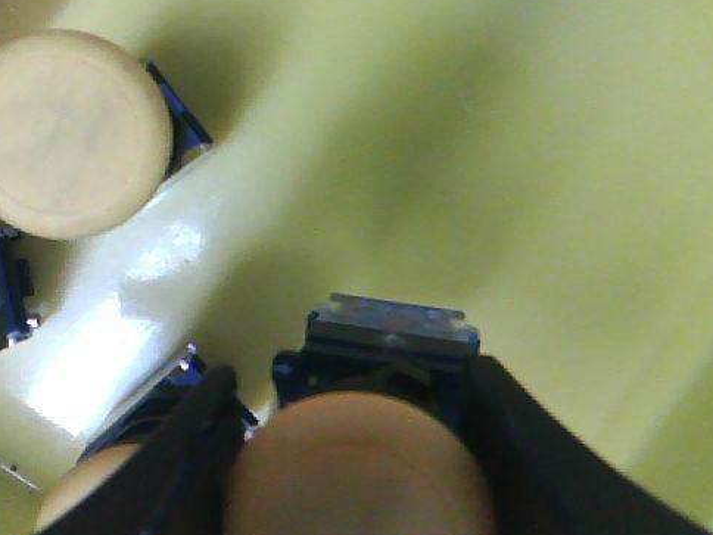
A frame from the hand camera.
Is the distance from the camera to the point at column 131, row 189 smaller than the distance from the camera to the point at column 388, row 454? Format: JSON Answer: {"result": false}
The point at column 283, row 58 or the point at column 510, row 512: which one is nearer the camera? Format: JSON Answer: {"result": "point at column 510, row 512"}
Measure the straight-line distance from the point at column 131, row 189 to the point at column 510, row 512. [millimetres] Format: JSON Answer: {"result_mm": 87}
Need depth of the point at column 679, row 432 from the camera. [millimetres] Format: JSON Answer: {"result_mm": 230}
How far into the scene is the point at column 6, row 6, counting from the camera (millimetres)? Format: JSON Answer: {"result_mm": 182}
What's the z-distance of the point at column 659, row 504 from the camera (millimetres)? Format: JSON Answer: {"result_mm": 76}
